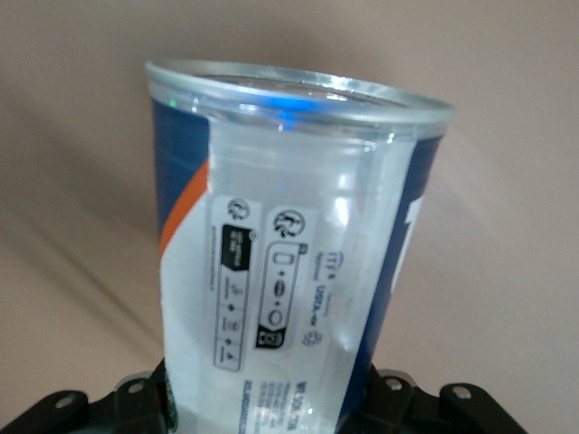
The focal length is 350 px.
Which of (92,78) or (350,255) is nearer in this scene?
(350,255)

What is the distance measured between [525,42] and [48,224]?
277mm

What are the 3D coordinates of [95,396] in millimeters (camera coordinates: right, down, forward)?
(-143, 130, 253)

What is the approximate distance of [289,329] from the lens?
0.082 metres

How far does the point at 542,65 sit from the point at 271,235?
16.6 cm

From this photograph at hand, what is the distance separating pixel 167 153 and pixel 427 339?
0.630 feet

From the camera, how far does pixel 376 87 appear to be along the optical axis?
164 mm

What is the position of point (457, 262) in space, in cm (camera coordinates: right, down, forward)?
(9.2, 2.5, 19.3)

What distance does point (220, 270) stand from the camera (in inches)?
3.07

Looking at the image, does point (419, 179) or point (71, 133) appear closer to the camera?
point (419, 179)

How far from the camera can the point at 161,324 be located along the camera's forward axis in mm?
228

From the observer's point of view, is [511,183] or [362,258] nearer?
[362,258]

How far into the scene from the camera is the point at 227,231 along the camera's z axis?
7.5 centimetres

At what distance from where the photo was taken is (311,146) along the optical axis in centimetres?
6.9

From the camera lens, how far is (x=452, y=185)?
181 millimetres

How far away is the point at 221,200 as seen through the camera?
73mm
